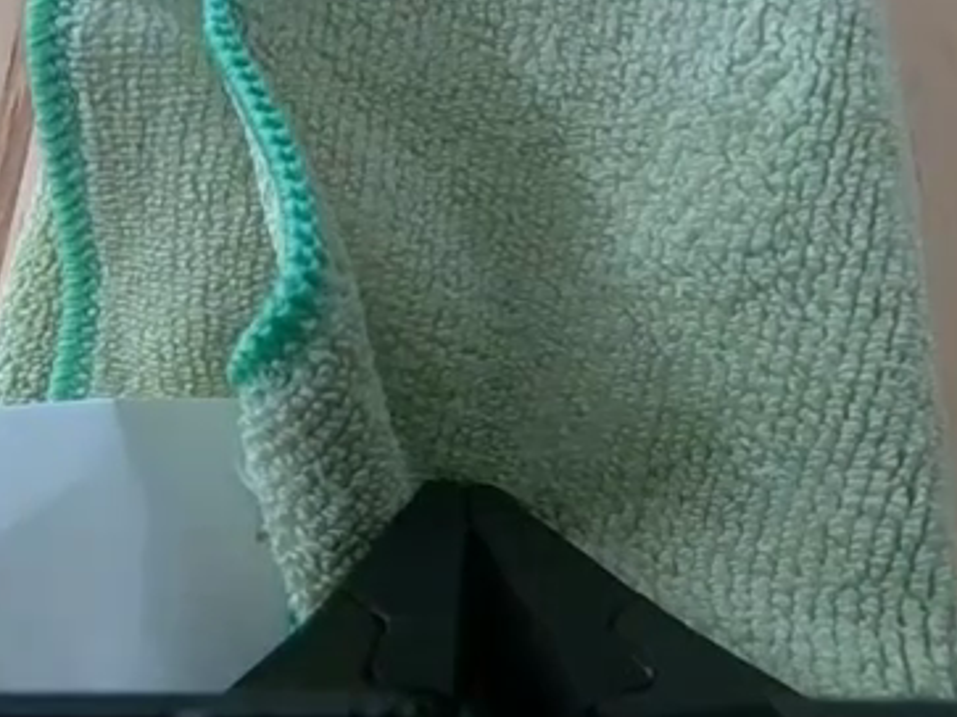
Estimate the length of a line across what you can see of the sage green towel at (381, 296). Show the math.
Physical size ≈ 12.9 cm
Edges: (3, 296), (921, 296)
Size in the image = 921 - 3 = 918 px
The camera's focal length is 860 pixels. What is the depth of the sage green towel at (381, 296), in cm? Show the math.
Distance = focal length × physical size / size in the image = 860 × 12.9 / 918 = 12.1 cm
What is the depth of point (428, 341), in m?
0.117
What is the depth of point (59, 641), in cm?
10.6
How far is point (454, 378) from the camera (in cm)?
11.6
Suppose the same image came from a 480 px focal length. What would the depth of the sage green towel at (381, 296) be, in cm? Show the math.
Distance = focal length × physical size / size in the image = 480 × 12.9 / 918 = 6.7 cm
